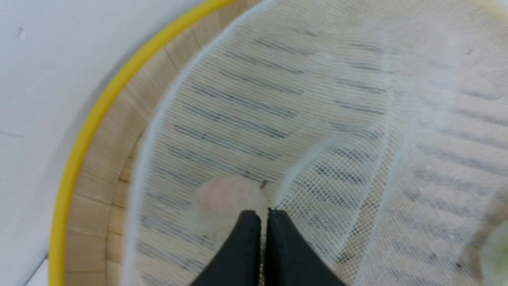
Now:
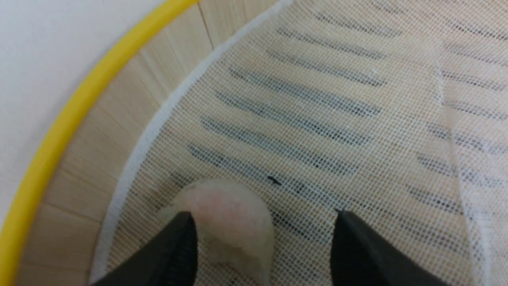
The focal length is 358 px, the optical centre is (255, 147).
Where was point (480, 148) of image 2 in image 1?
[363, 136]
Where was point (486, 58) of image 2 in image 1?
[372, 70]
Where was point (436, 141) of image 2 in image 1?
[335, 132]
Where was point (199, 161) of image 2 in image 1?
[175, 156]
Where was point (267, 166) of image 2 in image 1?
[222, 156]
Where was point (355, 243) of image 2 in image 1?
on the gripper
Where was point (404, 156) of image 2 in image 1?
[314, 144]
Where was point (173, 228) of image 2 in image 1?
on the gripper
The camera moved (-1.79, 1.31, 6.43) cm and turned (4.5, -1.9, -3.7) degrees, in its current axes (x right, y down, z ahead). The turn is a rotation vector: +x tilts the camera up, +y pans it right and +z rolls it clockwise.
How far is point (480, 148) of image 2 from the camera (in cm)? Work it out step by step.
Same point in image 1: (363, 136)
Lens distortion: small
Without the rotation = (363, 136) rotated by (-4.5, 1.9, 3.7) degrees = (376, 172)
Shift in x = 376 - 480 = -104 px
Pixels from centre = 376 - 255 = 121 px
Depth = (focal length · move right - pixels from centre · move ahead) / shift = (358 · (-1.79) - 121 · 6.43) / (-104) = (-640.82 - 778.03) / (-104) = -1418.85 / (-104) = 13.6 cm
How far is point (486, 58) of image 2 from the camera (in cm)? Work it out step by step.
Same point in image 1: (372, 70)
Lens distortion: small
Without the rotation = (372, 70) rotated by (-4.5, 1.9, 3.7) degrees = (388, 106)
Shift in x = 388 - 486 = -98 px
Pixels from centre = 388 - 255 = 133 px
Depth = (focal length · move right - pixels from centre · move ahead) / shift = (358 · (-1.79) - 133 · 6.43) / (-98) = (-640.82 - 855.19) / (-98) = -1496.01 / (-98) = 15.3 cm
